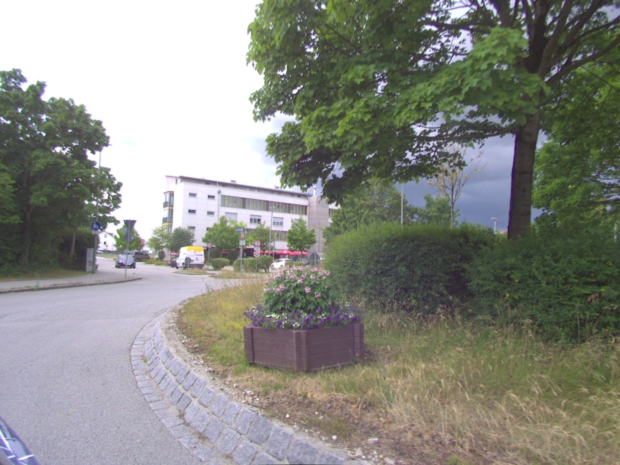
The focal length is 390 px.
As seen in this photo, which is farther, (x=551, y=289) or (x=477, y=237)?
(x=477, y=237)

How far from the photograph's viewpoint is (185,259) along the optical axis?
131ft

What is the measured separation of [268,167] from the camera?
19.3 feet

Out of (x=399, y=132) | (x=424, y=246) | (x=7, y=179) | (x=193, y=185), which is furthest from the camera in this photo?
(x=193, y=185)

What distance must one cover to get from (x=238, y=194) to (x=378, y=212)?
45.0 meters

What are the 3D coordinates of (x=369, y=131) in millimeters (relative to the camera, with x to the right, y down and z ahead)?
(572, -960, 3774)

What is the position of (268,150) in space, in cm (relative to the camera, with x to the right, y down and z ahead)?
(-59, -114, 549)

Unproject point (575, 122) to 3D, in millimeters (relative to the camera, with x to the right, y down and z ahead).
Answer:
(5252, -2117, 7786)

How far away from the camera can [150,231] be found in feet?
209

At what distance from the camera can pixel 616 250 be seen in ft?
14.8

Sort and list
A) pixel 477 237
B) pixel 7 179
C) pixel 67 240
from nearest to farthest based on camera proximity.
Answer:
1. pixel 477 237
2. pixel 7 179
3. pixel 67 240

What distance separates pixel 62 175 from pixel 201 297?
11419 millimetres

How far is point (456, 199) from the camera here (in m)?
12.8

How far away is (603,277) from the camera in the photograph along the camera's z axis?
4.46 m

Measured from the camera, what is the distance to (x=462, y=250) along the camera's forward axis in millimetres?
7511

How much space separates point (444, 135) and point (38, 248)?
22188 mm

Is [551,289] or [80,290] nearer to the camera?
[551,289]

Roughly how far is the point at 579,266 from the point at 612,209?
12.6m

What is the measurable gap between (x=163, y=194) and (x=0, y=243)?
54.8 m

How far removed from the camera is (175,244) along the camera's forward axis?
5577 centimetres

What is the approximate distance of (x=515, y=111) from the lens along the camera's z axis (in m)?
3.73

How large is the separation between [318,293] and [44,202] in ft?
48.5

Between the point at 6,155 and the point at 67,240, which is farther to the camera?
the point at 67,240
